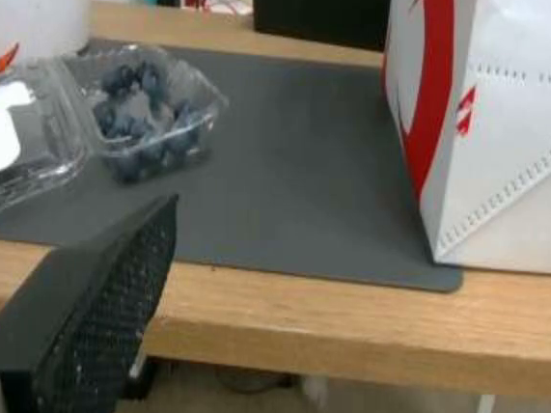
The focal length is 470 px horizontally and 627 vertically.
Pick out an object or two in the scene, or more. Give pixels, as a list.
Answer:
- takeout container (151, 115)

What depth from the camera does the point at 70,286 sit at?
0.088m

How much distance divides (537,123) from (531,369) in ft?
0.306

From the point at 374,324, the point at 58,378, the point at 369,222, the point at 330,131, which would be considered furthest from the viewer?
the point at 330,131

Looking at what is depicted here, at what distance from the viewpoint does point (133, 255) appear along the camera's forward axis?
0.332ft

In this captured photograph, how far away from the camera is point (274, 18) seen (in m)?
0.718

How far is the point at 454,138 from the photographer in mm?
237

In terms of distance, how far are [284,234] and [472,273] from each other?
11.5 cm

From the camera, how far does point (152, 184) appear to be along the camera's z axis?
0.354m

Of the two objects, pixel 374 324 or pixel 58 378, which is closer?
pixel 58 378

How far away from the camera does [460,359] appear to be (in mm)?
211

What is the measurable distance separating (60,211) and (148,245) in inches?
9.54

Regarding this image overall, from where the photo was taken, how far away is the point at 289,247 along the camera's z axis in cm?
28.6

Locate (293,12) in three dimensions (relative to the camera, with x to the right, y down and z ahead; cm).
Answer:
(2.8, -22.1, 70.3)

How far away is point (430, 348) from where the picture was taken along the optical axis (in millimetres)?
214

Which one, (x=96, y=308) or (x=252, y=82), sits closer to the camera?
(x=96, y=308)

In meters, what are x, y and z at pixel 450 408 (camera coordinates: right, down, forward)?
(0.460, 0.402, 1.196)

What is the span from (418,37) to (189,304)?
0.194 m
